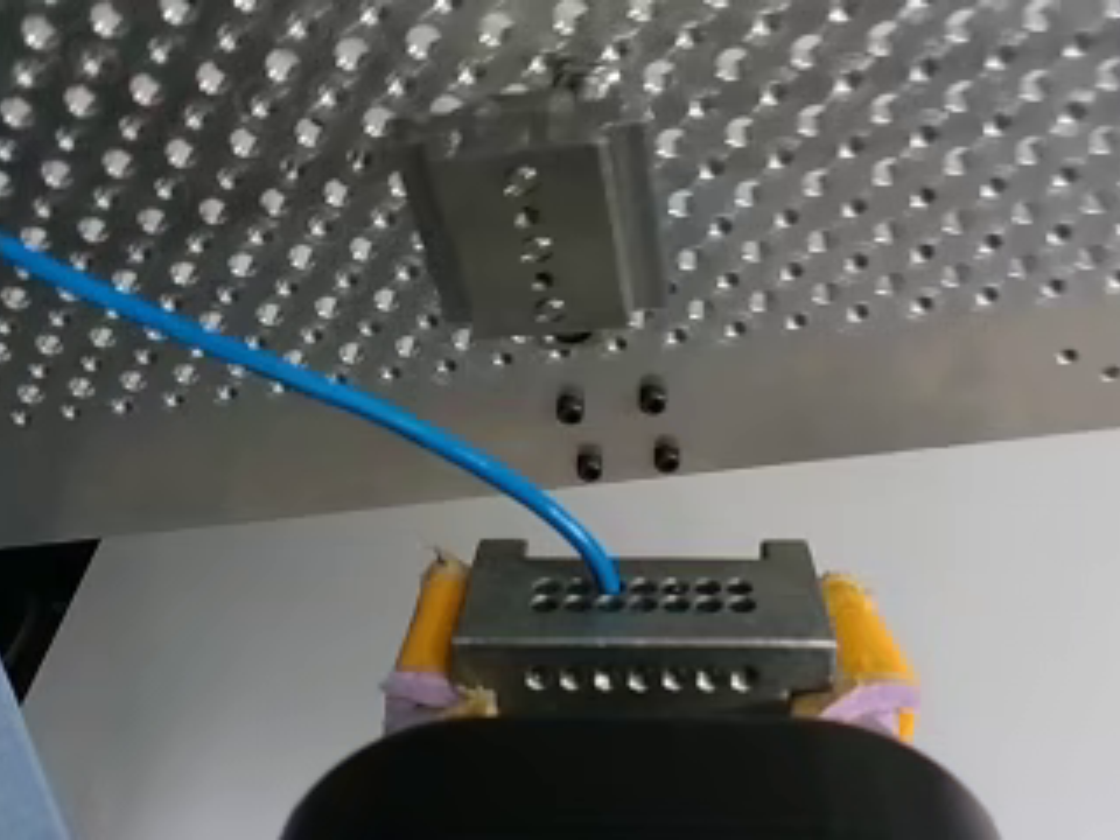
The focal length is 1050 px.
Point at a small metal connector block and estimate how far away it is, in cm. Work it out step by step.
Position in the image: (712, 638)
Opposite edges: (460, 626), (827, 626)
Size in the image = 827 − 460 = 367 px
Physical size ≈ 4.0 cm
Distance from the camera = focal length × physical size / size in the image = 1050 × 4.0 / 367 = 11.4 cm
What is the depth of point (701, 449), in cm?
38.8
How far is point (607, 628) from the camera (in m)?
0.113
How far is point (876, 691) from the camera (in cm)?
11.2
